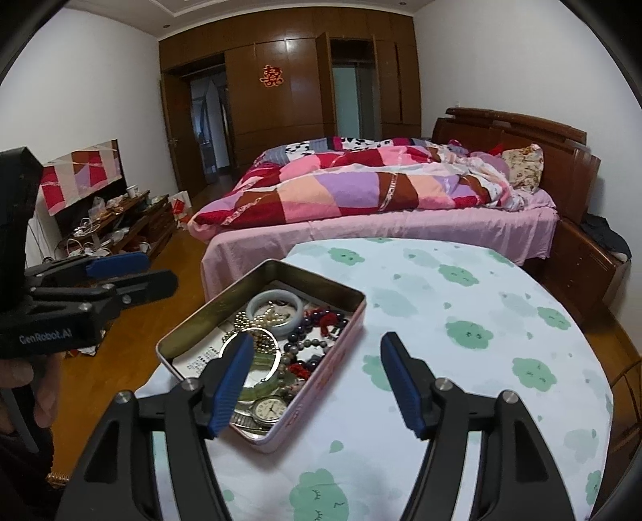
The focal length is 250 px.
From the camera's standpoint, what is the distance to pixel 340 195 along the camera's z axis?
900 mm

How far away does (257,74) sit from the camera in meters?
2.30

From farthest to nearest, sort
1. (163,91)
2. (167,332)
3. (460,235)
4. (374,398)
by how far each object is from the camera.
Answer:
(163,91) → (167,332) → (460,235) → (374,398)

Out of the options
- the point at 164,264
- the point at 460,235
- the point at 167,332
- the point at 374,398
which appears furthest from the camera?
the point at 164,264

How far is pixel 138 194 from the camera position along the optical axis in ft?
5.01

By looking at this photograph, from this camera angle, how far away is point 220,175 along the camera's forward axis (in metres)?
4.17

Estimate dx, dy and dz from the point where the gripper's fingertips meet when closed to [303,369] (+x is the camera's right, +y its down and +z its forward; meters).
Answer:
(-0.011, 0.056, 0.095)

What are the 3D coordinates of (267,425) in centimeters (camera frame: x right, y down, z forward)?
(-4.0, 13.3, 18.2)

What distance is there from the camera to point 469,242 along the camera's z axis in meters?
0.92

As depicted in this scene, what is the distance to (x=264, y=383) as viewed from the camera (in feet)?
0.68

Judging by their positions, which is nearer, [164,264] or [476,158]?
[476,158]

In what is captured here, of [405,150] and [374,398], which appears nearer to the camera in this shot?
[374,398]

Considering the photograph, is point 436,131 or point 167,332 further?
point 436,131

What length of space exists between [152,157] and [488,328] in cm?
319.8

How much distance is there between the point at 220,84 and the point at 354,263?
456.7 cm

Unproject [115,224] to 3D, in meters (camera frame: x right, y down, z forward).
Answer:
(-1.495, -0.371, 1.386)

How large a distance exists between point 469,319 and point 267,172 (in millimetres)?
1339

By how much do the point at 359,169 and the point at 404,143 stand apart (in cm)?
133.5

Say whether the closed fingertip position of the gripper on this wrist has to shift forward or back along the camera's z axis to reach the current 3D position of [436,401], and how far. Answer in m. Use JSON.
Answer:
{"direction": "back", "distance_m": 0.060}

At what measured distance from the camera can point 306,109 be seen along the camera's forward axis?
2.67 metres

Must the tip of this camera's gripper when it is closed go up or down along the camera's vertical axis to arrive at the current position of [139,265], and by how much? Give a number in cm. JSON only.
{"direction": "up", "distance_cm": 4.4}

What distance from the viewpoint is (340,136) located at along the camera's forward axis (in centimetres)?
352.4

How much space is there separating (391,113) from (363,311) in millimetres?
3422

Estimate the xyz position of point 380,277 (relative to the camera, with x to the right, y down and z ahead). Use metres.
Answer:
(0.101, 0.005, 0.361)

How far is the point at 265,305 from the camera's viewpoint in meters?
0.32

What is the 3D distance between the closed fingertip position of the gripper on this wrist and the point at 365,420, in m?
0.13

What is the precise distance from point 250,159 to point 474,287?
3302mm
